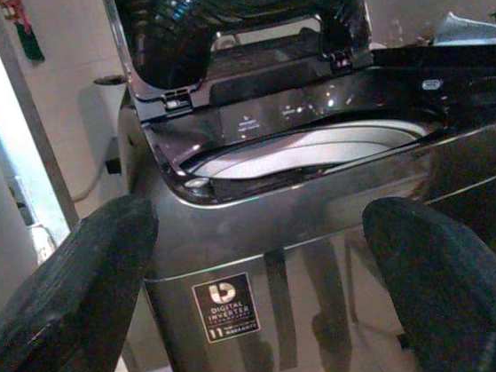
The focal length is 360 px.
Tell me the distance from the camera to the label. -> 333 millimeters
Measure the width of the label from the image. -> 49 millimeters
